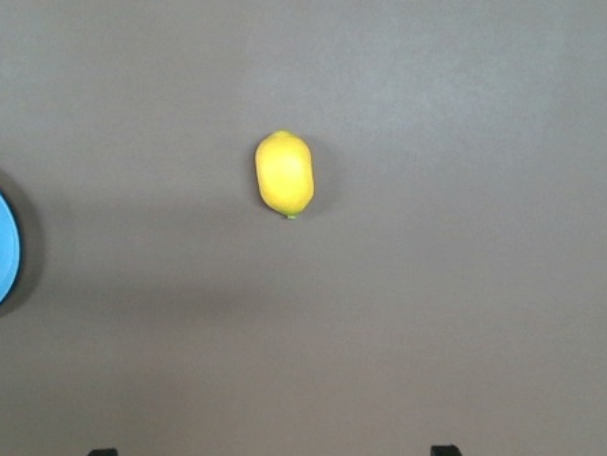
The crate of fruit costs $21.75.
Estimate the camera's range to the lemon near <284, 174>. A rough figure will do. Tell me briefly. Looks like 21 in.
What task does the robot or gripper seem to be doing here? It may be getting ready to pick up the lemon, though nothing is being grasped yet.
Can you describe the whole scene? A yellow lemon with a green tip lies on a plain gray surface. Part of a round blue object shows at the left edge, and two small dark tips, probably the gripper's, appear at the bottom edge.
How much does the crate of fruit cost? $21.75
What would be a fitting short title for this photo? Lemon on a gray surface
